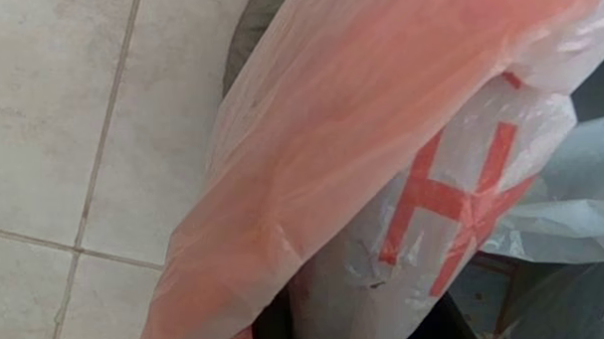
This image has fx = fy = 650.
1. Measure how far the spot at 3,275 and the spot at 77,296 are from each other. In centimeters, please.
4.2 centimeters.
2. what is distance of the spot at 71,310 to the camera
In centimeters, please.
35.6 centimeters.
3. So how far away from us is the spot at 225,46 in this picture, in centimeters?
34.8 centimeters.
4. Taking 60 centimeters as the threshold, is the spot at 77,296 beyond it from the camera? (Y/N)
N.
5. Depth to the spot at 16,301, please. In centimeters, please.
34.7 centimeters.
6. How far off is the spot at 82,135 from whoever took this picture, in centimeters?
33.8 centimeters.
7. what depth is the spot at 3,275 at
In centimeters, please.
34.2 centimeters.
